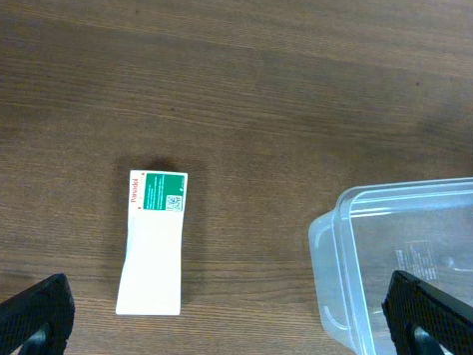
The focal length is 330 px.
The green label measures 34mm across.
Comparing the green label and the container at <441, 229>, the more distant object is the container.
